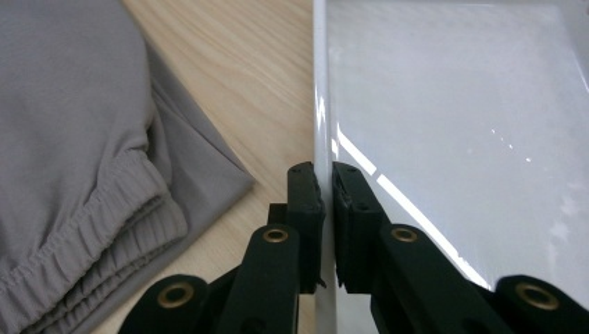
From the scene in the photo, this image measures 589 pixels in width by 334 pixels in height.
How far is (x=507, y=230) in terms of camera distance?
0.172m

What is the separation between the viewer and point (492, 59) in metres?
0.218

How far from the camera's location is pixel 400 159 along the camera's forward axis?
18.8cm

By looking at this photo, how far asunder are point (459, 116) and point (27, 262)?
0.257m

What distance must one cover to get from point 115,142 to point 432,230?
6.93 inches

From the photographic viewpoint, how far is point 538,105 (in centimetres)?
20.5

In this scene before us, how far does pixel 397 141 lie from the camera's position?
0.631 feet

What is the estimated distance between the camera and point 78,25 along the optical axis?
0.205 metres

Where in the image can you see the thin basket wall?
[320,105]

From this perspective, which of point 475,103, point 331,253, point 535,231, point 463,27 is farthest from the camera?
point 463,27

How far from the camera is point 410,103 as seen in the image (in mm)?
202

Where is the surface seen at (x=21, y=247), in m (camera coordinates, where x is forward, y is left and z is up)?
(0.150, 0.136, -0.040)

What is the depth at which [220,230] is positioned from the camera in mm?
174

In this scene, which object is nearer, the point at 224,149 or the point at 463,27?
the point at 224,149

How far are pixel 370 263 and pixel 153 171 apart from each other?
0.364 ft

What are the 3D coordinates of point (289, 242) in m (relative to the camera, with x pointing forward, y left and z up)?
(0.069, 0.001, -0.017)

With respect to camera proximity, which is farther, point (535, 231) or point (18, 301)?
point (535, 231)

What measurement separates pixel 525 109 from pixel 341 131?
0.424 ft
